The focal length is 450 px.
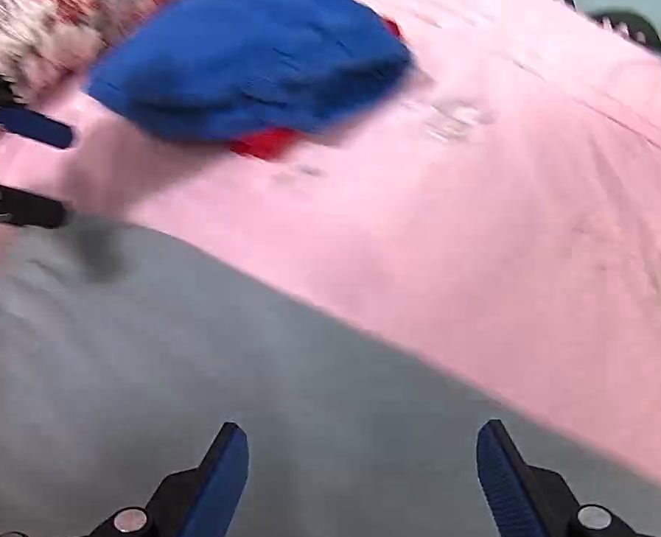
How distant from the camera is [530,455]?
177 millimetres

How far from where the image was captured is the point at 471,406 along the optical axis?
0.633 feet

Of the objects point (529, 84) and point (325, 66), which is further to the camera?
point (529, 84)

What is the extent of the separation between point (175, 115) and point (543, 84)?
0.258 meters

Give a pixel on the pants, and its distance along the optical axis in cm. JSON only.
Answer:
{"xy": [136, 395], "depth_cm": 21.8}

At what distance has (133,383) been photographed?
222 mm

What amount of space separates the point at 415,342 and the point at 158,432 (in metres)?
0.137

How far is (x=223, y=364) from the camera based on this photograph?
0.221 metres

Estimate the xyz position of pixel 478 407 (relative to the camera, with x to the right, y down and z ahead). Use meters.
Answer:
(0.067, 0.063, 0.192)

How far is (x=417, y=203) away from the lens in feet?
0.828

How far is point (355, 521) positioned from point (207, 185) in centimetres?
21.7

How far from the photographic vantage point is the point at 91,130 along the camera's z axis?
0.339 m

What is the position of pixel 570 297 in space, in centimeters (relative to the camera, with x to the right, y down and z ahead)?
(12.3, 1.3, 21.0)

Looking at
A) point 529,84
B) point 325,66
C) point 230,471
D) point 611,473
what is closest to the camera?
point 230,471

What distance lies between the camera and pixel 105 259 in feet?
0.878

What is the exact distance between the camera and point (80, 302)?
10.00 inches

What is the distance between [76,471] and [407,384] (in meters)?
0.183

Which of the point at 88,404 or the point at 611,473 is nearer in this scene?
the point at 611,473
